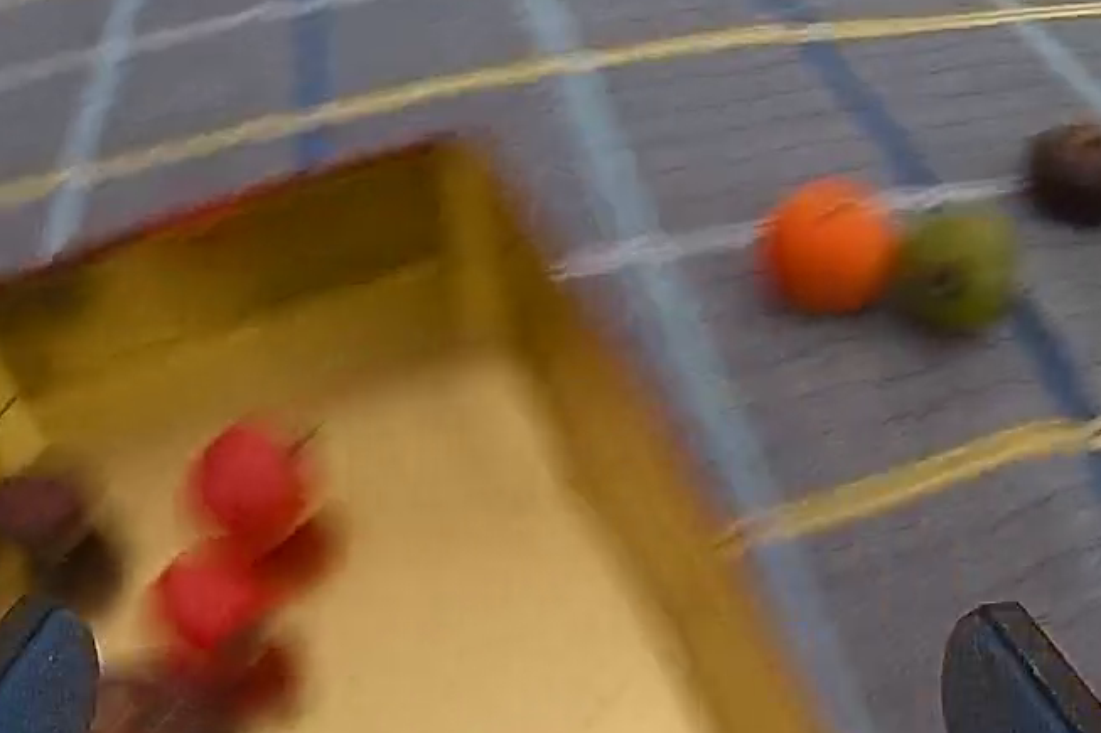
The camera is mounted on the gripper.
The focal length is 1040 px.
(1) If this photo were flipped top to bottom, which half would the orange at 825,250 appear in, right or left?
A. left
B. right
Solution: B
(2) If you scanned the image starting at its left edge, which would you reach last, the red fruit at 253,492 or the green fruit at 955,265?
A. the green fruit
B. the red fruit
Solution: A
